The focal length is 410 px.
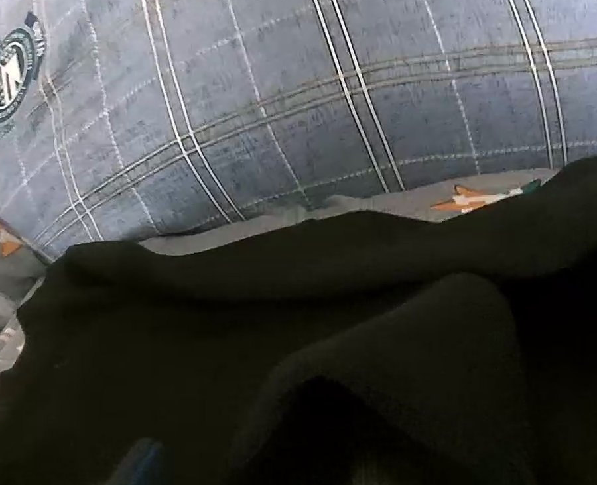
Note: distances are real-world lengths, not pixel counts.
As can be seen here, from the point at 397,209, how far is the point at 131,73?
0.288 meters

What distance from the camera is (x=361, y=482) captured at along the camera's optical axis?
123 mm

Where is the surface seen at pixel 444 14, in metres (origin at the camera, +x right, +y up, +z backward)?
(0.113, 0.193, -0.283)

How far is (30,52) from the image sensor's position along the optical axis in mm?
387

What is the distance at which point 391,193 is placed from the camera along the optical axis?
339mm

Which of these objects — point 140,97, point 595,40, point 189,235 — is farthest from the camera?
point 189,235

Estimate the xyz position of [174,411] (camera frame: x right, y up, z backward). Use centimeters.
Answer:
(-5.6, -7.4, -16.6)

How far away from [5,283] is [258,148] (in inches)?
13.98

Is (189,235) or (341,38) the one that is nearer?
(341,38)

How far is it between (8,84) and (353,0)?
0.424 metres

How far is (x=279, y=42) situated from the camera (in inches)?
12.76

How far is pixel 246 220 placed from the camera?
39.7cm

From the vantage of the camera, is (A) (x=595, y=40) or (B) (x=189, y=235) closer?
(A) (x=595, y=40)

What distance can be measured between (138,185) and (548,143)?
0.384 metres

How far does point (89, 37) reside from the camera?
0.365 meters

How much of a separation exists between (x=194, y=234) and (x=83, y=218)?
140mm

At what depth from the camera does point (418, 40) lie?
11.64 inches

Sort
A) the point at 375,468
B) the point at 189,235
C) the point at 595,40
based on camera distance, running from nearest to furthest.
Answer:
the point at 375,468 < the point at 595,40 < the point at 189,235

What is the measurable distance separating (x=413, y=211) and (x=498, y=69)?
144mm

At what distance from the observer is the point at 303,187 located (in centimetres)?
37.0

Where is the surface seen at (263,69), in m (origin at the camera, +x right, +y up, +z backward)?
(-0.031, 0.153, -0.334)

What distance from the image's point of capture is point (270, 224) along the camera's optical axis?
355 millimetres
